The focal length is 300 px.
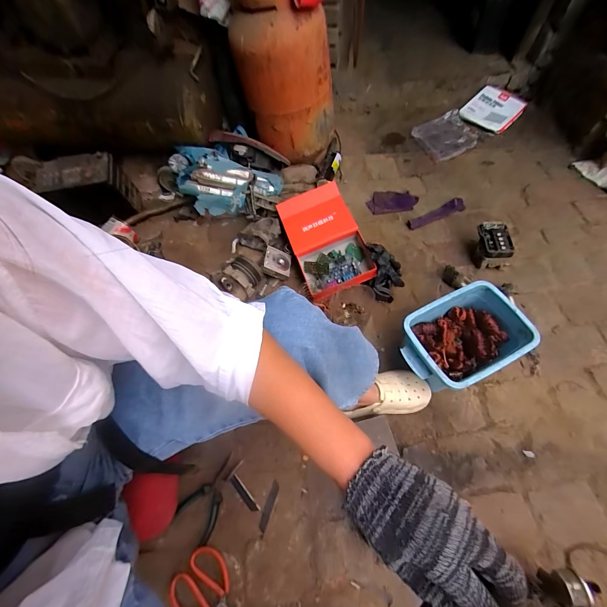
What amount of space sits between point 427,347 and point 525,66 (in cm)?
129.6

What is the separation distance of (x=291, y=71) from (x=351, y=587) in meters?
1.271

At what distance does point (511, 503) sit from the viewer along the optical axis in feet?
2.071

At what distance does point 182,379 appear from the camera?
328 mm

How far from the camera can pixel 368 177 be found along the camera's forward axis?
1164 millimetres

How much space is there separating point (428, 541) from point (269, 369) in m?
0.187

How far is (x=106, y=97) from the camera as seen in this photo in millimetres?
991

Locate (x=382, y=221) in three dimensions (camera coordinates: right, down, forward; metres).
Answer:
(0.280, -0.289, 1.067)

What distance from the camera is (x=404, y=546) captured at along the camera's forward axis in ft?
0.747

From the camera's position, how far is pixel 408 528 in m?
0.227

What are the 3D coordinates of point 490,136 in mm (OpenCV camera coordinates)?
(728, -650, 1169)

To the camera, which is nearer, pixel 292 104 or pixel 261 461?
pixel 261 461

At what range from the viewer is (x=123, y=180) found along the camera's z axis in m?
1.052

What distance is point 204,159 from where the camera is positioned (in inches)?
41.12

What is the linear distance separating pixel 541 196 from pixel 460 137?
1.303 ft

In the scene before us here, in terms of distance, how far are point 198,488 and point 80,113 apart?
121.7 cm

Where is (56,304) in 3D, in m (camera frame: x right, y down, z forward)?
(-0.159, 0.000, 0.193)

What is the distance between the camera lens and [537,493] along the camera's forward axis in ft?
2.103

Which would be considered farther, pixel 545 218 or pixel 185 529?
pixel 545 218

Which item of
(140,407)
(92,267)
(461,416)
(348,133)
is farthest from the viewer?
(348,133)

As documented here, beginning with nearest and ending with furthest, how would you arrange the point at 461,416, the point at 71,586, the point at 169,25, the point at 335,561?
the point at 71,586 < the point at 335,561 < the point at 461,416 < the point at 169,25

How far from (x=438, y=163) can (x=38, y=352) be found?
1333 mm

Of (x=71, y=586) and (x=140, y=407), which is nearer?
(x=71, y=586)
